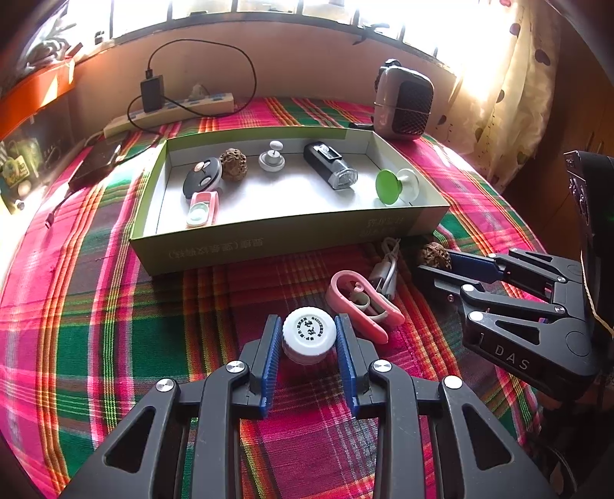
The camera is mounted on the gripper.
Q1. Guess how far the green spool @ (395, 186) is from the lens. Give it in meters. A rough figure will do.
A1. 0.19

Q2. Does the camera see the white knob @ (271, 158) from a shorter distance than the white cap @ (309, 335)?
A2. no

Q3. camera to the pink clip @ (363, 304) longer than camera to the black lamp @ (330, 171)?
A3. no

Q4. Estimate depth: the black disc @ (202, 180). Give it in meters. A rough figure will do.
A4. 0.17

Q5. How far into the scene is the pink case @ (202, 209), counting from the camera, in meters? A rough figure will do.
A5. 0.14

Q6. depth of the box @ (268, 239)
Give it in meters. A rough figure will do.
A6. 0.14

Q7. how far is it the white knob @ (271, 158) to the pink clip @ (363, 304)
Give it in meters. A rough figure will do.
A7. 0.16

